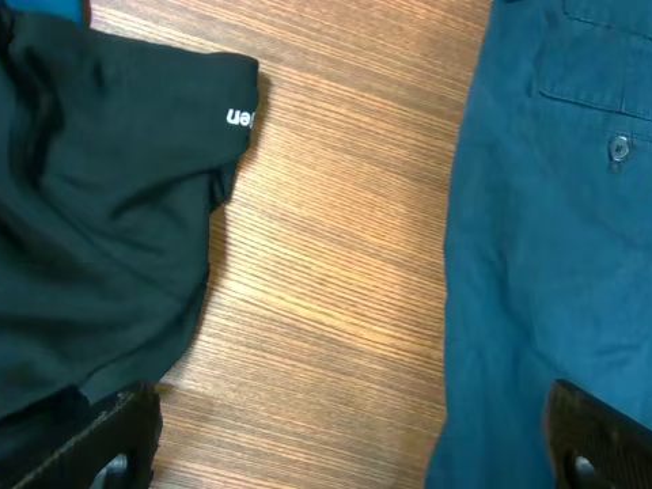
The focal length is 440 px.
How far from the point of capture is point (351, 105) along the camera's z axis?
0.855 feet

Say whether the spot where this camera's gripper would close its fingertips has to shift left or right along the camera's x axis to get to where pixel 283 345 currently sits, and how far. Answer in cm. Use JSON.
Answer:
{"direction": "left", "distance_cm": 2.9}

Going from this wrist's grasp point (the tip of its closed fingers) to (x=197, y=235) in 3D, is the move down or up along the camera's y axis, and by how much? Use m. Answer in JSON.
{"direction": "up", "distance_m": 0.038}

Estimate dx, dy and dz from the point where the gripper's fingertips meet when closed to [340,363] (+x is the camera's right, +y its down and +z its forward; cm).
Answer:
(0.3, 3.3, 15.4)

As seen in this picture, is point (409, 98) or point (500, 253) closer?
point (500, 253)

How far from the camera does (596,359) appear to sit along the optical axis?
0.755 feet

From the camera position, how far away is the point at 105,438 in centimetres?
7.7

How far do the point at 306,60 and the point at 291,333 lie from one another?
159 mm

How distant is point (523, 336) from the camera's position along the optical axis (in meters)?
0.231

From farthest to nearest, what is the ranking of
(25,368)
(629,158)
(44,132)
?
(629,158), (44,132), (25,368)

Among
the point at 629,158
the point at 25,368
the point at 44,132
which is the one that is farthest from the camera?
the point at 629,158

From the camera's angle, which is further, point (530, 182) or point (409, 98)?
point (409, 98)

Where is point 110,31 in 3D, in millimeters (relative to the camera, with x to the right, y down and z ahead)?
(-119, -118, 252)

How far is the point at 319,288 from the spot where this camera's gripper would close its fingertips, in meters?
0.156

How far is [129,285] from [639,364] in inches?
10.82

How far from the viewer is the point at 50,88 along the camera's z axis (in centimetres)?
22.8

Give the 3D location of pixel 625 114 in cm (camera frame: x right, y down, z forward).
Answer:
(17.8, -7.7, 24.8)

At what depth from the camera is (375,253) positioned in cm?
25.5

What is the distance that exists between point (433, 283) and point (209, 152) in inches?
5.69

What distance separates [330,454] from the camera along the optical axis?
245 millimetres

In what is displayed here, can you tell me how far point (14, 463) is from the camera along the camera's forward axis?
0.207 ft

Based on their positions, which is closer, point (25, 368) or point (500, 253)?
point (25, 368)

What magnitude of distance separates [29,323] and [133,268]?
5.0 cm

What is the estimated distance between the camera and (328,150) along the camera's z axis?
0.844 feet

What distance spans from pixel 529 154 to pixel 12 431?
0.936 ft

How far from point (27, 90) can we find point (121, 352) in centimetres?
13.3

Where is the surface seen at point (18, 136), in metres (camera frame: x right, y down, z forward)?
(-0.144, -0.051, 0.215)
